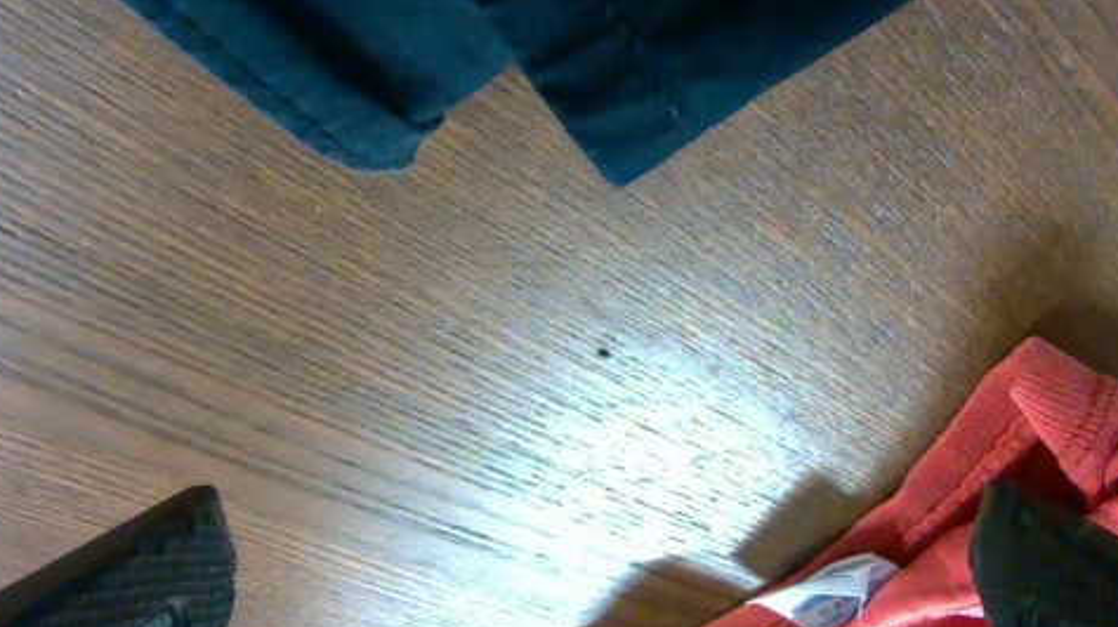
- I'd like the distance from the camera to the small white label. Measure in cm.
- 20.3cm or so.
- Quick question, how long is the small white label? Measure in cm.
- It measures roughly 3.3cm.
